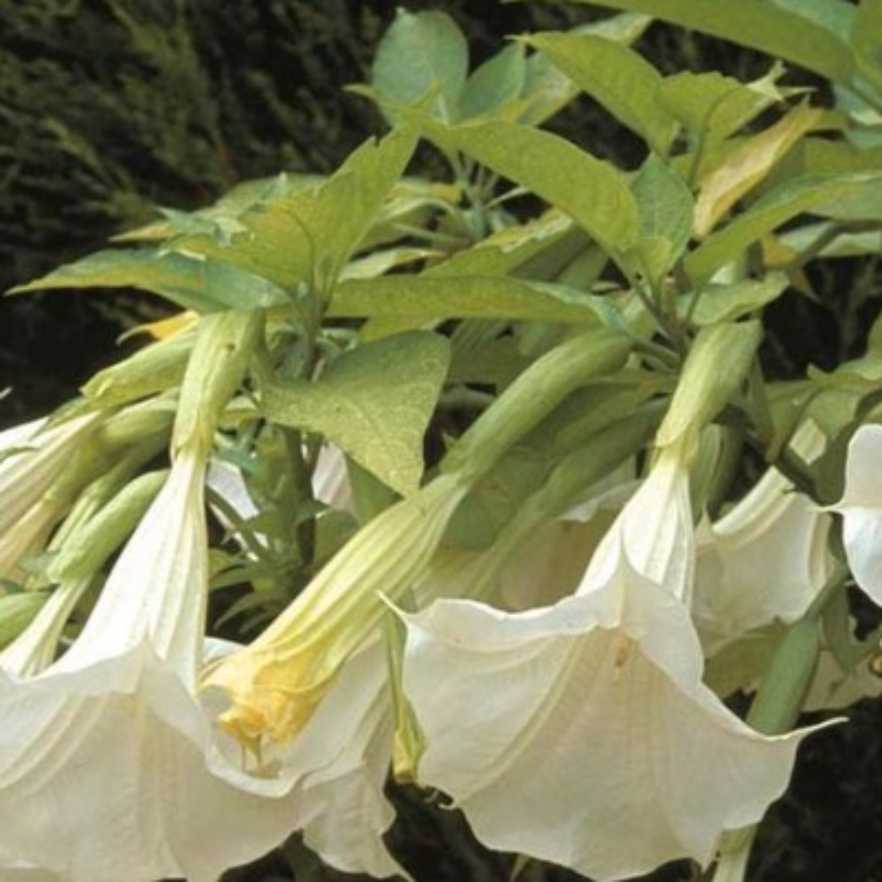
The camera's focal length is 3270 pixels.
<question>For this image, determine the depth of the broad green leaf at (466, 301).
[A] 66.9 cm
[B] 108.9 cm
[C] 177.4 cm
[D] 41.0 cm</question>
<answer>[B] 108.9 cm</answer>
